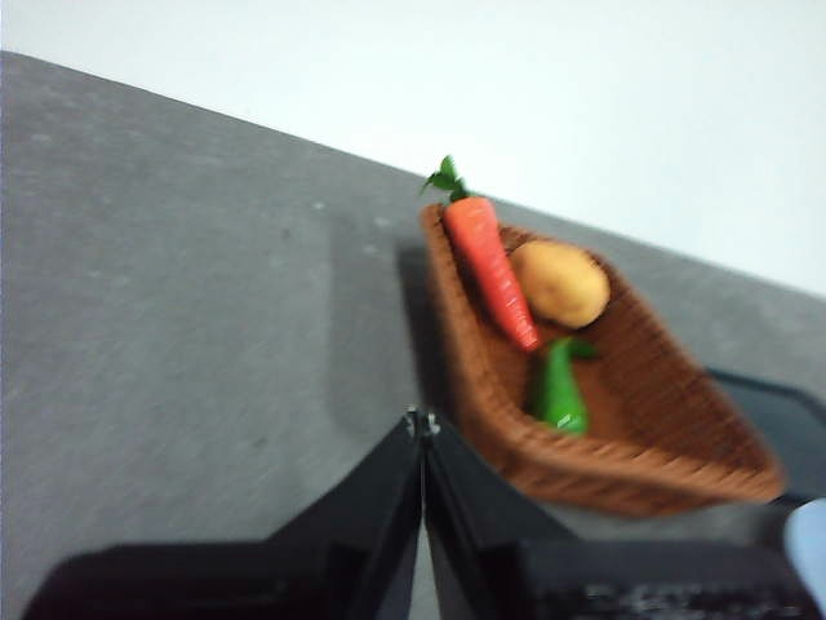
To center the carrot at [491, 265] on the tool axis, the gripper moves 0.053 m to the right and 0.055 m down.
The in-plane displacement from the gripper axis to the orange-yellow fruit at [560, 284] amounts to 0.112 m to the right and 0.075 m down.
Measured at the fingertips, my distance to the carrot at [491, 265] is 0.335 m.
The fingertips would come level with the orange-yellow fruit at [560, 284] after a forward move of 0.340 m.
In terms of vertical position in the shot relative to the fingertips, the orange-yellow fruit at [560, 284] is further up.
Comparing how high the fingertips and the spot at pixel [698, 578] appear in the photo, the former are higher.
